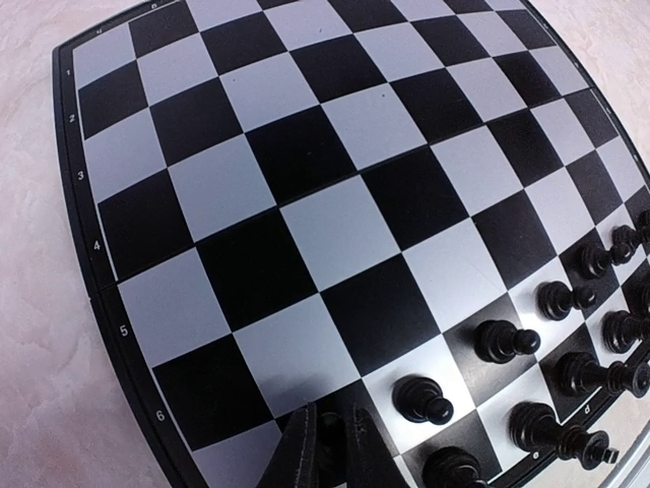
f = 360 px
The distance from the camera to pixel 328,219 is 12.3 cm.
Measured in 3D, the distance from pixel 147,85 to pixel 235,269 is 9.0 cm.
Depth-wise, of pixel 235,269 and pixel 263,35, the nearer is pixel 235,269.
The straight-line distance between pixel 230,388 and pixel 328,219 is 6.6 cm.
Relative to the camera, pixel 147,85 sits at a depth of 13.0 cm.
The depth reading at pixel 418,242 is 12.4 cm.
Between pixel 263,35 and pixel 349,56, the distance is 4.0 cm.
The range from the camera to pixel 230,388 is 10.8 cm.
